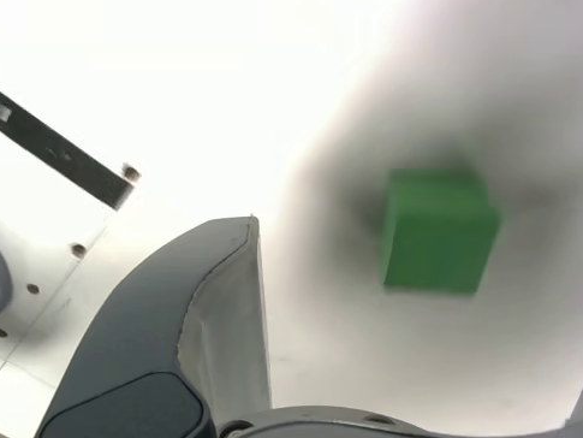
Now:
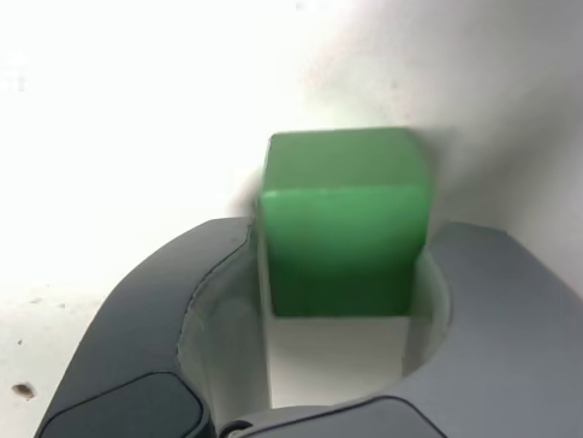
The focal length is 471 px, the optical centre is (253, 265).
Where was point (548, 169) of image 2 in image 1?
[577, 223]
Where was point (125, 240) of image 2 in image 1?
[281, 227]
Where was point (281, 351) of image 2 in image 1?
[364, 319]
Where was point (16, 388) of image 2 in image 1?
hidden
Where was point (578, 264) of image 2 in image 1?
out of view
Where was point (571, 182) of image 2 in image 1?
out of view
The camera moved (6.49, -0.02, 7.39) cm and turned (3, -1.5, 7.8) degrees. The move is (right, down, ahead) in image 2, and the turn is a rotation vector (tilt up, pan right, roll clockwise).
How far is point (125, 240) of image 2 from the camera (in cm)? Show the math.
Same point in image 1: (281, 227)
Lens distortion: small
Corrected for the turn = (281, 227) rotated by (-3, 1.5, -7.8) degrees = (290, 247)
Disparity in x = 290 - 125 = 165 px
Pixels from centre = 290 - 253 = 37 px
Depth = (focal length * move right - pixels from centre * move ahead) / disparity = (471 * 6.49 - 37 * 7.39) / 165 = (3056.79 - 273.43) / 165 = 2783.36 / 165 = 16.9 cm
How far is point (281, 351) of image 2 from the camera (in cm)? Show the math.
Same point in image 1: (364, 319)
Lens distortion: small
Corrected for the turn = (364, 319) rotated by (-3, 1.5, -7.8) degrees = (386, 328)
Disparity in x = 386 - 281 = 105 px
Pixels from centre = 386 - 253 = 133 px
Depth = (focal length * move right - pixels from centre * move ahead) / disparity = (471 * 6.49 - 133 * 7.39) / 105 = (3056.79 - 982.87) / 105 = 2073.92 / 105 = 19.8 cm
